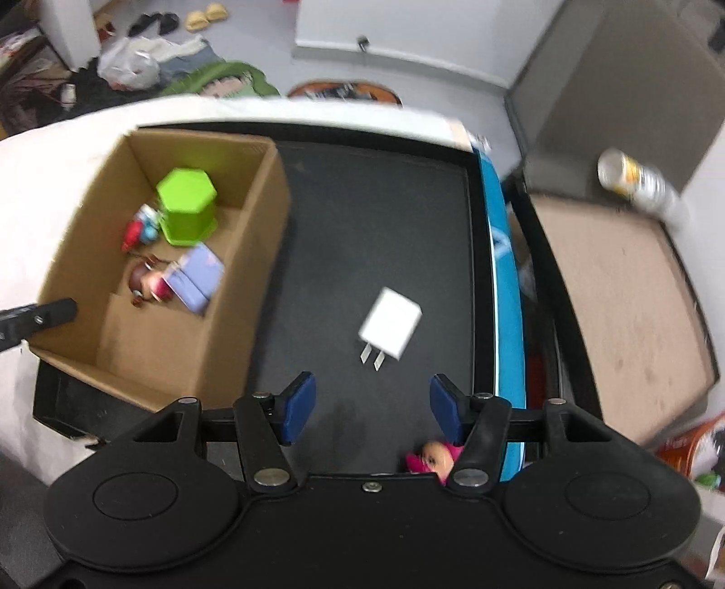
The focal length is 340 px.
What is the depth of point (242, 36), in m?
1.11
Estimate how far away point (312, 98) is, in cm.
92.0
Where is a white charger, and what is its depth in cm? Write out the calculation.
Pixel: (392, 329)
Opposite edges: (364, 319), (408, 342)
Apparent size = √((408 - 364)² + (342 - 319)²) = 50 px
Real size ≈ 4.1 cm
Distance from the camera = focal length × real size / apparent size = 340 × 4.1 / 50 = 27.9 cm
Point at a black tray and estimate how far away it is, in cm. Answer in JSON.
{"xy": [363, 218], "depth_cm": 33.1}
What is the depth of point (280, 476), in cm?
5.6
